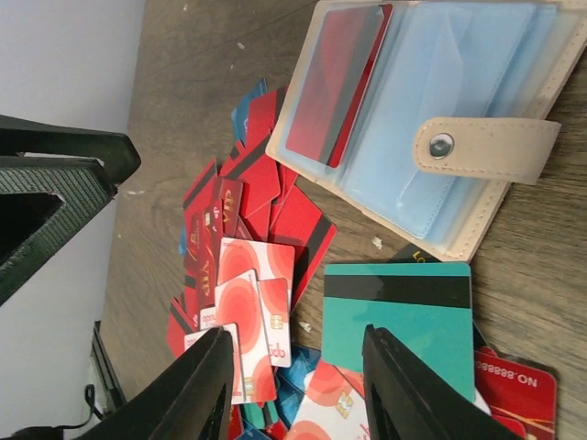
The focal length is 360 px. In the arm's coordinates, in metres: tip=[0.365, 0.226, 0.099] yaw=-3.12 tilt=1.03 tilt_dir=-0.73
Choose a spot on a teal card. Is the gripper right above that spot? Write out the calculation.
Teal card: pixel (420, 302)
Spot straight below the gripper: (448, 328)
Offset right in the picture ~ -0.014 m
Offset up in the picture ~ 0.010 m
Picture right, in the arm's axes = (cos(yaw), sin(yaw)) = (cos(-3.12), sin(-3.12)) = (-1.000, -0.022)
Picture up, in the arm's axes = (-sin(yaw), cos(yaw)) = (0.022, -1.000)
Move = offset right * picture right + offset up * picture up = -0.014 * (-1.000, -0.022) + 0.010 * (0.022, -1.000) = (0.014, -0.010) m
Target = tip + move = (0.365, 0.226) + (0.014, -0.010) = (0.379, 0.216) m
Distance to move = sqrt(0.014**2 + (-0.010)**2) = 0.017 m
Lined up (within 0.02 m)? 0.017 < 0.02, so yes
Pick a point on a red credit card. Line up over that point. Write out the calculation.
Red credit card: pixel (518, 391)
Spot straight below the gripper: (448, 328)
Offset right in the picture ~ 0.022 m
Offset up in the picture ~ -0.019 m
Picture right, in the arm's axes = (cos(yaw), sin(yaw)) = (cos(-3.12), sin(-3.12)) = (-1.000, -0.022)
Picture up, in the arm's axes = (-sin(yaw), cos(yaw)) = (0.022, -1.000)
Move = offset right * picture right + offset up * picture up = 0.022 * (-1.000, -0.022) + (-0.019) * (0.022, -1.000) = (-0.022, 0.019) m
Target = tip + move = (0.365, 0.226) + (-0.022, 0.019) = (0.343, 0.245) m
Distance to move = sqrt((-0.022)**2 + 0.019**2) = 0.029 m
Lined up before the move (within 0.02 m)? 0.029 >= 0.02, so no
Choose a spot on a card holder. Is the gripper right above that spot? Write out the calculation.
Card holder: pixel (470, 73)
Spot straight below the gripper: (448, 328)
Offset right in the picture ~ 0.021 m
Offset up in the picture ~ 0.100 m
Picture right, in the arm's axes = (cos(yaw), sin(yaw)) = (cos(-3.12), sin(-3.12)) = (-1.000, -0.022)
Picture up, in the arm's axes = (-sin(yaw), cos(yaw)) = (0.022, -1.000)
Move = offset right * picture right + offset up * picture up = 0.021 * (-1.000, -0.022) + 0.100 * (0.022, -1.000) = (-0.019, -0.100) m
Target = tip + move = (0.365, 0.226) + (-0.019, -0.100) = (0.346, 0.126) m
Distance to move = sqrt((-0.019)**2 + (-0.100)**2) = 0.102 m
Lined up (within 0.02 m)? 0.102 >= 0.02, so no
